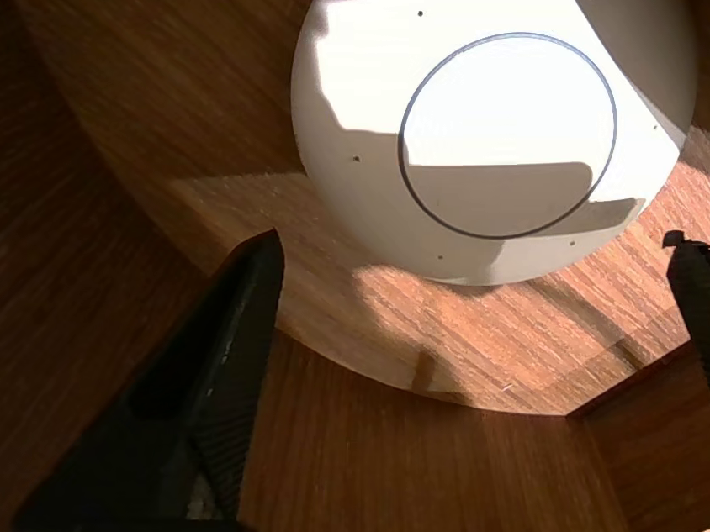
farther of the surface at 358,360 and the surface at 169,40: The surface at 358,360.
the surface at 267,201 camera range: 18.0 cm.
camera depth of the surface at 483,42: 10.5 cm.
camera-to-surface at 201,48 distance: 15.2 cm.
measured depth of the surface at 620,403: 22.9 cm.
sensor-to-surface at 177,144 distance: 16.9 cm.
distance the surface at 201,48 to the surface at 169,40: 0.8 cm.
